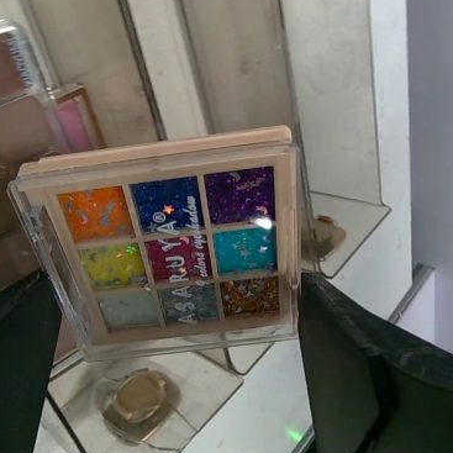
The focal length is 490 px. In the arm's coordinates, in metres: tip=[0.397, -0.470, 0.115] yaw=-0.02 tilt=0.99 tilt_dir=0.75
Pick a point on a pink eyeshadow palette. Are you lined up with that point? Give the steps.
Pink eyeshadow palette: at (166, 242)
Going straight down, the gripper lands at: (179, 280)
Offset right in the picture ≈ -0.012 m
Offset up in the picture ≈ 0.017 m
Picture right, in the arm's axes = (cos(yaw), sin(yaw)) = (cos(-0.02), sin(-0.02)) = (1.000, -0.020)
Picture up, in the arm's axes = (-sin(yaw), cos(yaw)) = (0.020, 1.000)
Move = offset right · picture right + offset up · picture up = -0.012 · (1.000, -0.020) + 0.017 · (0.020, 1.000) = (-0.012, 0.017) m
Goal = tip + move = (0.397, -0.470) + (-0.012, 0.017) = (0.385, -0.453) m
Length of the move = √((-0.012)² + 0.017²) = 0.021 m
Lined up (within 0.02 m)? 0.021 ≥ 0.02, so no
